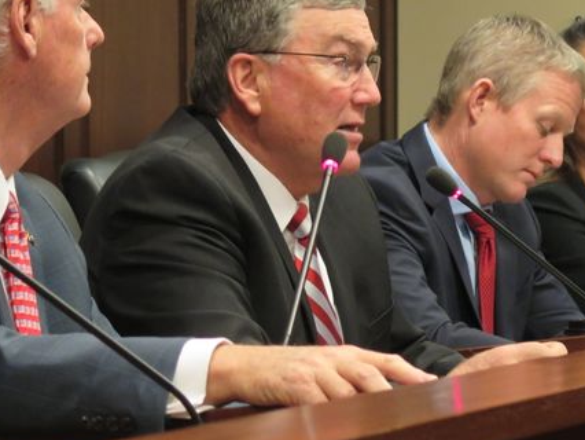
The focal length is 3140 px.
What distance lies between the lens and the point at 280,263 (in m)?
5.20

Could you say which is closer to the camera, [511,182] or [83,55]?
[83,55]

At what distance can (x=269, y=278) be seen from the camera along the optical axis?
203 inches

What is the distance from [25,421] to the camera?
359cm

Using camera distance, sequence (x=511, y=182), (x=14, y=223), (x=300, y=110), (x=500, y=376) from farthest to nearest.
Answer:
(x=511, y=182) → (x=300, y=110) → (x=14, y=223) → (x=500, y=376)

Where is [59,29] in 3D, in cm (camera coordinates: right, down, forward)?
(-34, -28, 460)

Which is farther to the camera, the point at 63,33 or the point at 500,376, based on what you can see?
the point at 63,33

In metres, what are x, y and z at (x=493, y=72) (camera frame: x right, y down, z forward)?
(0.45, -0.33, 7.10)

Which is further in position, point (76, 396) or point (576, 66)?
point (576, 66)

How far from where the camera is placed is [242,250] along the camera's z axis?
5.18 metres

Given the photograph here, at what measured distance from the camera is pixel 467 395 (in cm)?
293

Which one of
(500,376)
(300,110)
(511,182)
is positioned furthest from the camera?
(511,182)

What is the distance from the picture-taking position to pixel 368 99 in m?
5.86

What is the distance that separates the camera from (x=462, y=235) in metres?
6.80

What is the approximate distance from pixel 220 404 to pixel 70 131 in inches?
158

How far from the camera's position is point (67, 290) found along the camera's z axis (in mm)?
4522

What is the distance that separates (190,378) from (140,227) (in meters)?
1.43

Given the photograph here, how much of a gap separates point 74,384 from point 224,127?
2.27 m

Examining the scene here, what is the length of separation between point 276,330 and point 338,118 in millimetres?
715

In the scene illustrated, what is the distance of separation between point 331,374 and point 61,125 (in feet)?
4.21

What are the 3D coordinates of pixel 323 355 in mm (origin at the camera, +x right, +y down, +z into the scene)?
(36, 157, 3652)

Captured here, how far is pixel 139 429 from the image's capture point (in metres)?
3.55

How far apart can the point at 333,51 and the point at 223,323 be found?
1.13 meters
